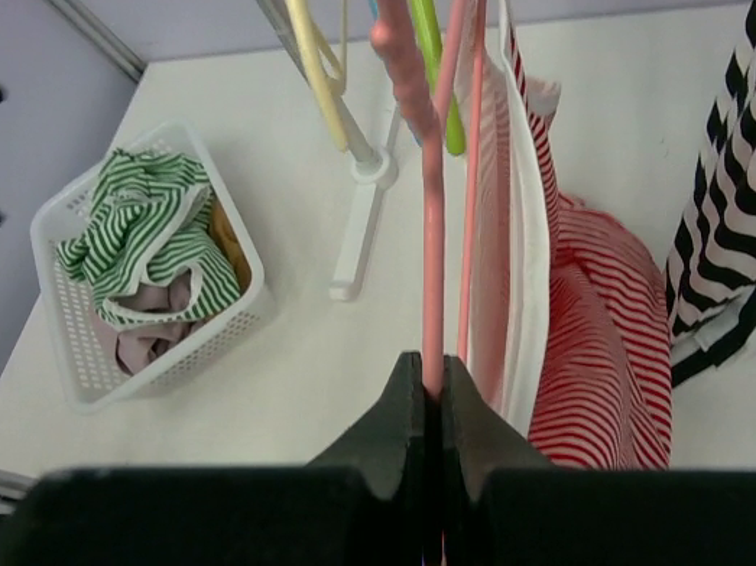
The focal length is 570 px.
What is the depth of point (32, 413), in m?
0.762
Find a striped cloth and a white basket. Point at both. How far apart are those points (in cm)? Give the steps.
Striped cloth: at (148, 237), depth ≈ 65.1 cm
White basket: at (93, 380), depth ≈ 64.5 cm
Difference in the image plane ≈ 17.6 cm
Depth difference = 65.1 - 64.5 = 0.6 cm
Distance = √(difference in the image plane² + depth difference²) = √(17.6² + 0.6²) = 17.6 cm
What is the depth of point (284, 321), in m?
0.701
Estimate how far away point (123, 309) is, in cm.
62.8
